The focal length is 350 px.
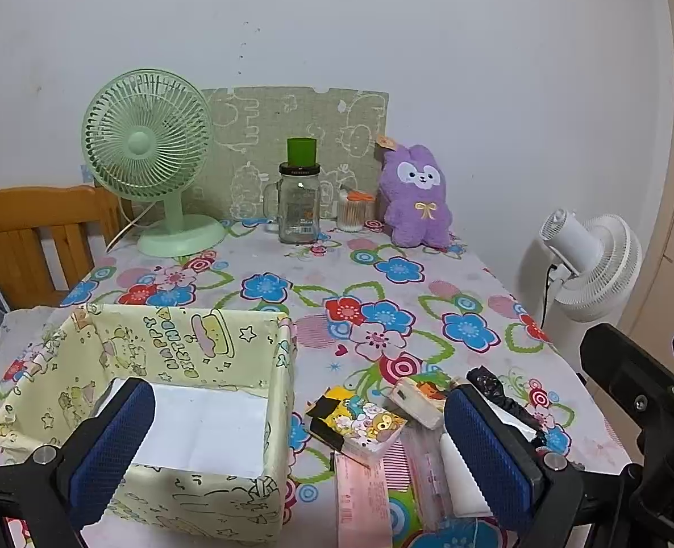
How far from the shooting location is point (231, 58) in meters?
0.577

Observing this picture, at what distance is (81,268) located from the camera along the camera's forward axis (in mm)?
696

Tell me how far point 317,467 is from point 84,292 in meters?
0.441

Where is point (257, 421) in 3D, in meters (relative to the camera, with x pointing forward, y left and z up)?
(0.280, 0.067, -0.129)

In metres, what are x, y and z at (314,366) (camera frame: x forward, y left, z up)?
(0.360, 0.023, -0.098)

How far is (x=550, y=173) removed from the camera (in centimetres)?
77.9

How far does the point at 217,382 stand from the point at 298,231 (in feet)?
1.212

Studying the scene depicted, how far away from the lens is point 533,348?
40.4 centimetres

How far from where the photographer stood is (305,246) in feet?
2.051

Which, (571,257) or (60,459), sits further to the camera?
(571,257)

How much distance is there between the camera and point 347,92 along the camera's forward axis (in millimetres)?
645

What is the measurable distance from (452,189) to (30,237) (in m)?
1.055

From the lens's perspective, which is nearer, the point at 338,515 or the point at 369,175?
the point at 338,515

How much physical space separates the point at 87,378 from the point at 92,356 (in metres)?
0.022

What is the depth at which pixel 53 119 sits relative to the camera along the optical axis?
0.544 metres

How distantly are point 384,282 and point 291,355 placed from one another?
0.303m

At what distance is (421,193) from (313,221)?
21.3cm

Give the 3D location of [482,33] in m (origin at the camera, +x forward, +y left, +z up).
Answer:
(0.600, -0.343, 0.535)

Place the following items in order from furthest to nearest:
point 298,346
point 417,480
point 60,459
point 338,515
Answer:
1. point 298,346
2. point 417,480
3. point 338,515
4. point 60,459

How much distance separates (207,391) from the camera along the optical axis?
297 millimetres

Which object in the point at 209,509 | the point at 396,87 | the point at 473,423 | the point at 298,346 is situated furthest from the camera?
the point at 396,87

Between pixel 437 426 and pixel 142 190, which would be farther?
pixel 142 190

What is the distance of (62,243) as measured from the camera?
2.156 ft
